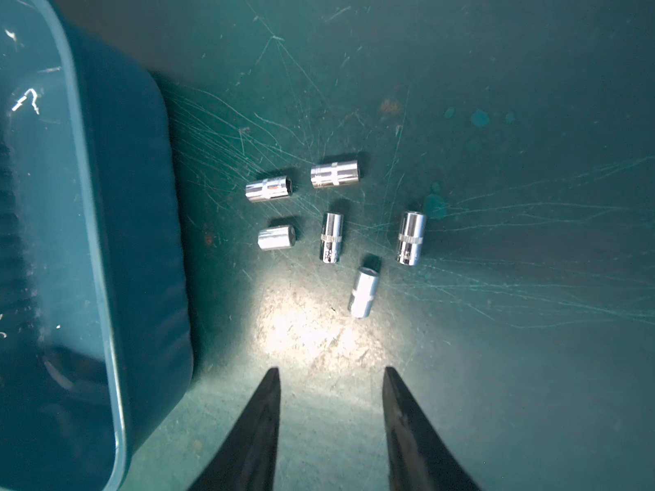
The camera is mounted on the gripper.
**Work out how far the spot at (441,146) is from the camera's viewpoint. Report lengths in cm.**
approx. 14.4 cm

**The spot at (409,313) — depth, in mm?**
approx. 159 mm

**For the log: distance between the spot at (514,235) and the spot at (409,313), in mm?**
approx. 66 mm

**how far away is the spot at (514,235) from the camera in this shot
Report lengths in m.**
approx. 0.142 m

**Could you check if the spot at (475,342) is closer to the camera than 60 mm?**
no

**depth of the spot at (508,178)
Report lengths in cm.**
approx. 13.9 cm

